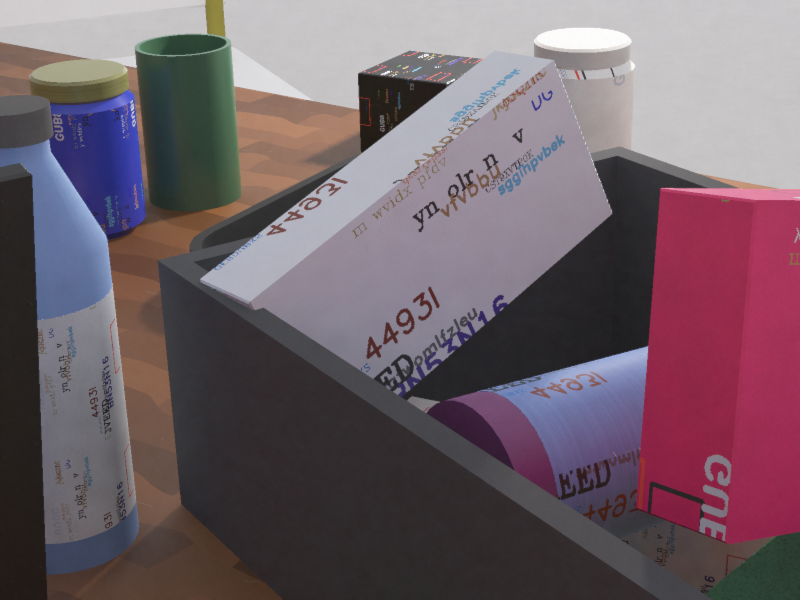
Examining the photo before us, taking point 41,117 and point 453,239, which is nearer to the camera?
point 41,117

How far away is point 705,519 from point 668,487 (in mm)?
17

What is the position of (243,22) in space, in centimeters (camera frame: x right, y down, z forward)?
(-48.0, -85.1, 461.0)

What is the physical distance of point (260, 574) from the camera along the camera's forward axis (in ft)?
2.064

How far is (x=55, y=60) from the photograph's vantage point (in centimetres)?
147.6

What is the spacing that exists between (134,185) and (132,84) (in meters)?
0.401

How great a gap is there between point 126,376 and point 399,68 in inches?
17.02

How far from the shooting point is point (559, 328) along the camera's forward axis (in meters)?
0.773

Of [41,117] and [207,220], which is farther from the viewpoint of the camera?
[207,220]

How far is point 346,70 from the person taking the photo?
4035 mm

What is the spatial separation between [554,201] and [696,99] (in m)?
3.116

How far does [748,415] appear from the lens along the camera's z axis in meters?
0.427

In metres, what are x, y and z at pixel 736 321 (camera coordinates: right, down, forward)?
(0.095, 0.006, 0.423)

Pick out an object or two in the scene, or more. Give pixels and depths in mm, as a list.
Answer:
- jar (96, 138): 975 mm
- mug (189, 121): 1032 mm

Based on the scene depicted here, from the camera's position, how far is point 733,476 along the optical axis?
0.427 metres

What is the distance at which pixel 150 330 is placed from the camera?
869 mm

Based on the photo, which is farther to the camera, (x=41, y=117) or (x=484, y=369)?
(x=484, y=369)

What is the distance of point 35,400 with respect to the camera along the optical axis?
0.506 metres
